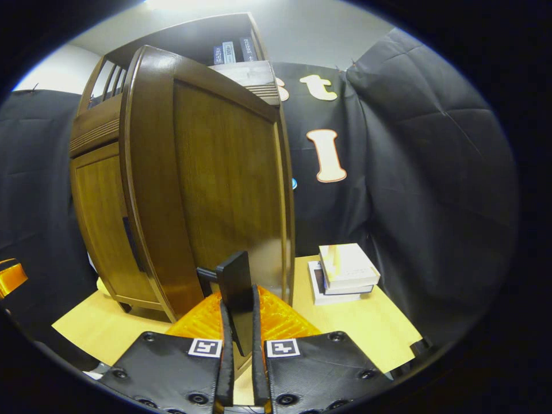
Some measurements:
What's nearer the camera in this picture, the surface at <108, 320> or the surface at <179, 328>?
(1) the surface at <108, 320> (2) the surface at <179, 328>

2

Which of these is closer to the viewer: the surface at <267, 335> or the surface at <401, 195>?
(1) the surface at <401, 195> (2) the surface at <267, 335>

2

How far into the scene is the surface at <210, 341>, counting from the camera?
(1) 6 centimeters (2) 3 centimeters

1

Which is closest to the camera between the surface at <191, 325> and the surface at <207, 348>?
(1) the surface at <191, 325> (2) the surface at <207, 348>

2

